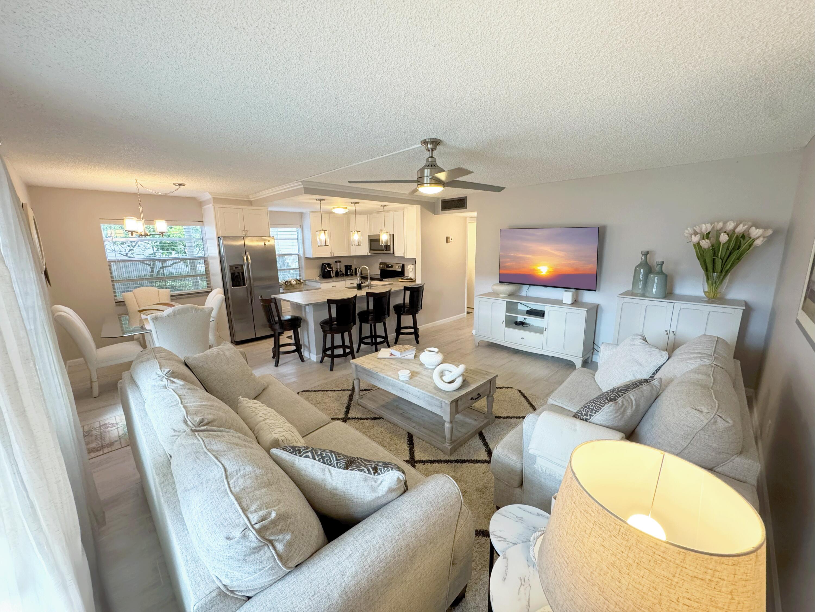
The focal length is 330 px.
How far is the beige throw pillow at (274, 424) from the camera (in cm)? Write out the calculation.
Opposite edges: (239, 397), (287, 445)
Physical span ≈ 33.4 cm
Span in pixels = √((287 - 239)² + (445 - 397)²) = 68 px
Depth = focal length × physical span / span in pixels = 330 × 33.4 / 68 = 162.1 cm
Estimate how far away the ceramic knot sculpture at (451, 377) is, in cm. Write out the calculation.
Opposite edges: (432, 377), (463, 377)
Physical span ≈ 23.8 cm
Span in pixels = 463 - 432 = 31 px
Depth = focal length × physical span / span in pixels = 330 × 23.8 / 31 = 253.4 cm
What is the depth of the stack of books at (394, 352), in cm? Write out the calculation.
Opposite edges: (378, 351), (415, 352)
Physical span ≈ 35.6 cm
Span in pixels = √((415 - 378)² + (352 - 351)²) = 37 px
Depth = focal length × physical span / span in pixels = 330 × 35.6 / 37 = 317.5 cm
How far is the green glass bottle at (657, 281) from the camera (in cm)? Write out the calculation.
Opposite edges: (658, 260), (654, 297)
Physical span ≈ 40.4 cm
Span in pixels = √((658 - 654)² + (297 - 260)²) = 37 px
Depth = focal length × physical span / span in pixels = 330 × 40.4 / 37 = 360.3 cm
